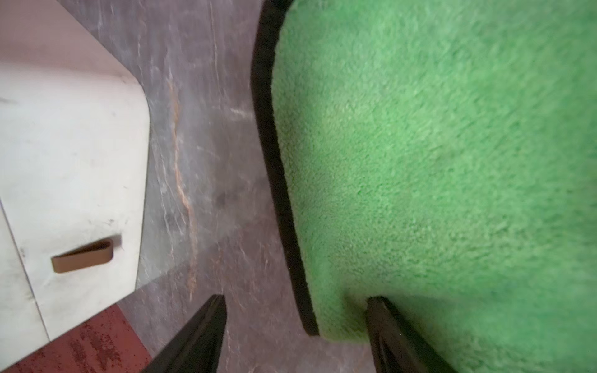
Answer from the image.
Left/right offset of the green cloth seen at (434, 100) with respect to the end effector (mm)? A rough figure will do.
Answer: 42 right
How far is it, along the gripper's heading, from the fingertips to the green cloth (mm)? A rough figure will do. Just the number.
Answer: 5
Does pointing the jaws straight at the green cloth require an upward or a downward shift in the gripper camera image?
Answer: up
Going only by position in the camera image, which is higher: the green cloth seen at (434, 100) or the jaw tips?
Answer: the green cloth seen at (434, 100)
